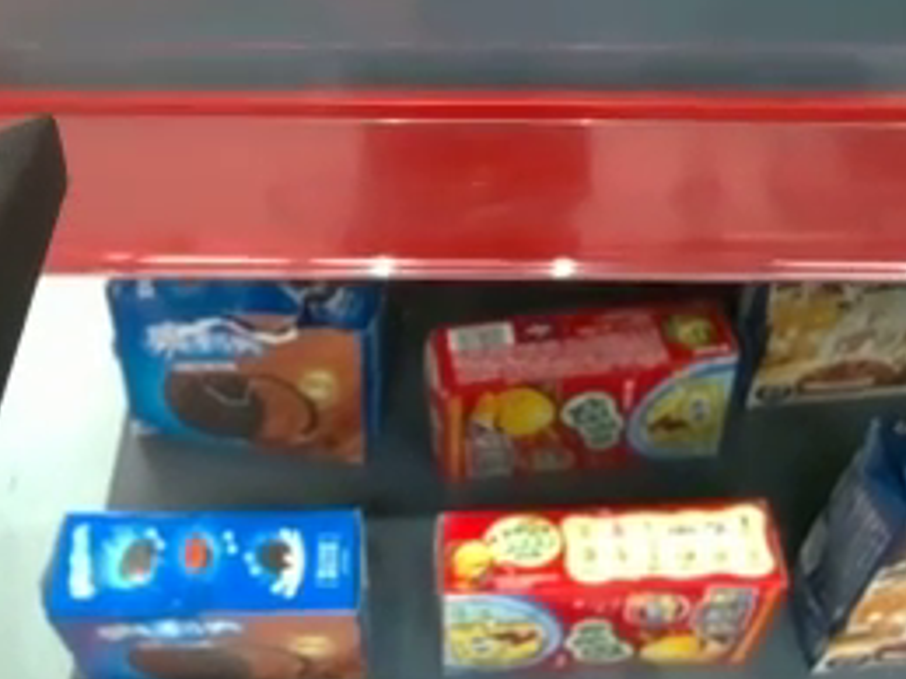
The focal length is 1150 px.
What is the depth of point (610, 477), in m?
0.594
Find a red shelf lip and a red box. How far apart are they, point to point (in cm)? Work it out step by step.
Red shelf lip: at (568, 183), depth ≈ 23.2 cm
Red box: at (575, 586), depth ≈ 48.3 cm
Difference across the image ≈ 16.4 cm
Depth difference = 48.3 - 23.2 = 25.1 cm
Straight-line distance = sqrt(difference across the image^2 + depth difference^2) = sqrt(16.4^2 + 25.1^2) = 30.0 cm
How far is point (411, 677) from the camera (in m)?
0.530
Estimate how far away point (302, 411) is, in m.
0.588
